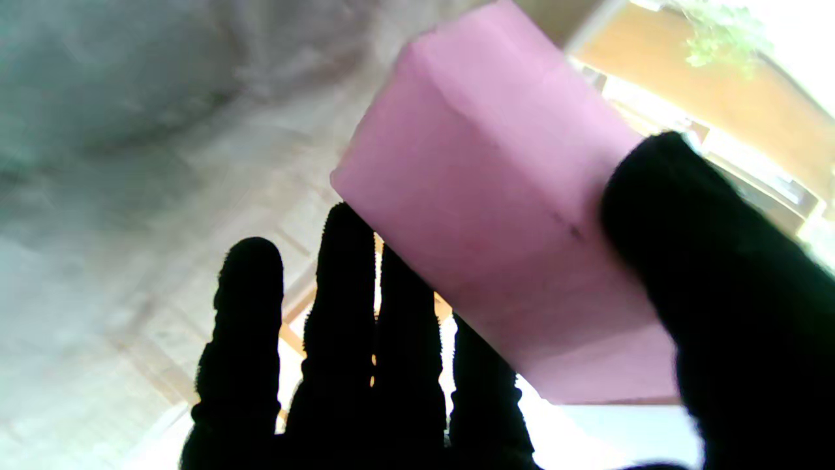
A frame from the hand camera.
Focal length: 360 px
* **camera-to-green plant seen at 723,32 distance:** 0.468 meters
